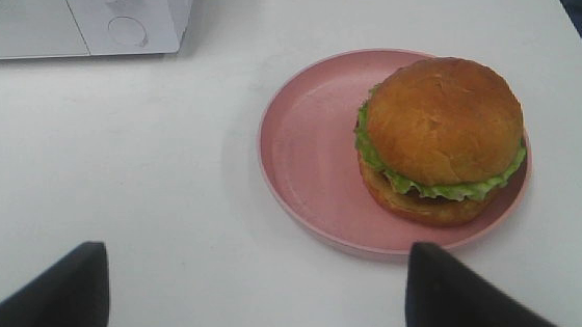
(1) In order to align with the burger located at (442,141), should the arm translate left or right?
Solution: right
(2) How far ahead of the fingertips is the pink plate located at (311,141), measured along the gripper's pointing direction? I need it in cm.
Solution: ~32.0cm
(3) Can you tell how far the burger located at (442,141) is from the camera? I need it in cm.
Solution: ~33.1cm
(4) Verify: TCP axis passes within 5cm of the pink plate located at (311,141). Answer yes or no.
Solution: no
